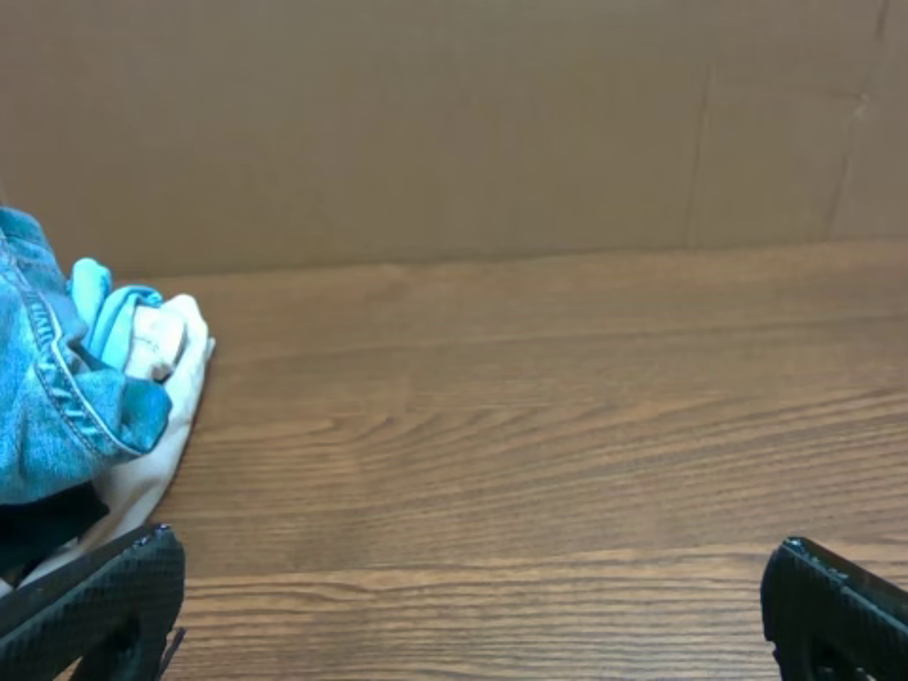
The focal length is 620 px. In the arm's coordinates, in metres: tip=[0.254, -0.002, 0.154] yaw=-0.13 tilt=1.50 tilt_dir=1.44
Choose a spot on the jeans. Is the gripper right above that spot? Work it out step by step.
Jeans: at (8, 417)
Where the gripper would land: below the image
Offset right in the image ≈ -0.176 m
Offset up in the image ≈ 0.115 m
Image right, in the arm's axes = (cos(yaw), sin(yaw)) = (cos(-0.13), sin(-0.13)) = (0.992, -0.130)
Image up, in the arm's axes = (-sin(yaw), cos(yaw)) = (0.130, 0.992)
Move = offset right · image right + offset up · image up = -0.176 · (0.992, -0.130) + 0.115 · (0.130, 0.992) = (-0.160, 0.137) m
New position = tip + move = (0.254, -0.002) + (-0.160, 0.137) = (0.094, 0.135) m
Length of the move = √((-0.160)² + 0.137²) = 0.211 m
Lined up (within 0.02 m)? 0.211 ≥ 0.02, so no
